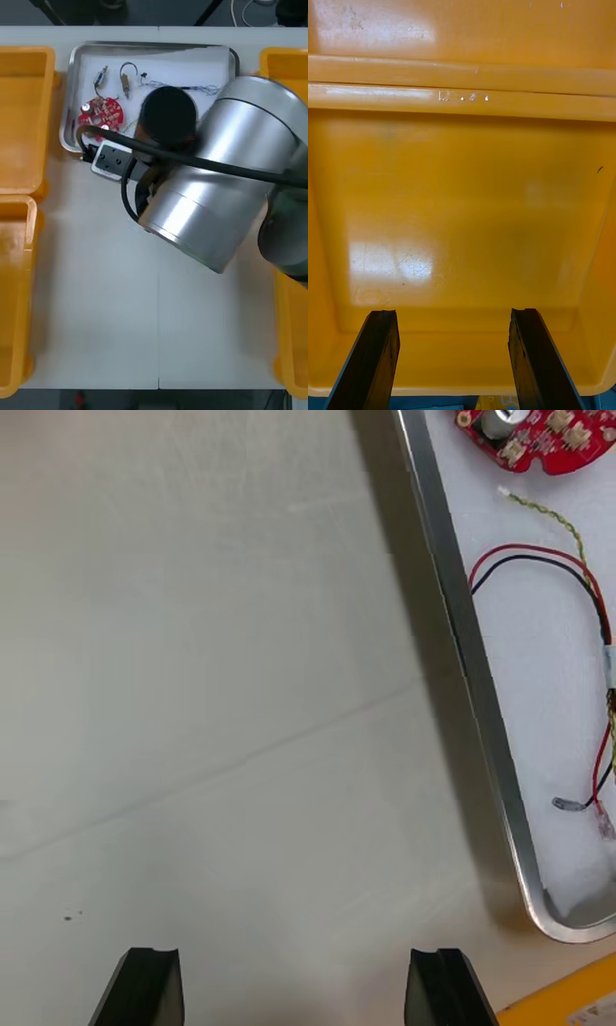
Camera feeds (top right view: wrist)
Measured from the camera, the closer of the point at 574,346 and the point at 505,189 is the point at 505,189.
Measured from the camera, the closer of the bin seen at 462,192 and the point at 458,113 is the point at 458,113.
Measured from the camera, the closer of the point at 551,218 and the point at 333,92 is the point at 333,92.
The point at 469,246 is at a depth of 27cm.
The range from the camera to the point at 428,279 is 29cm.
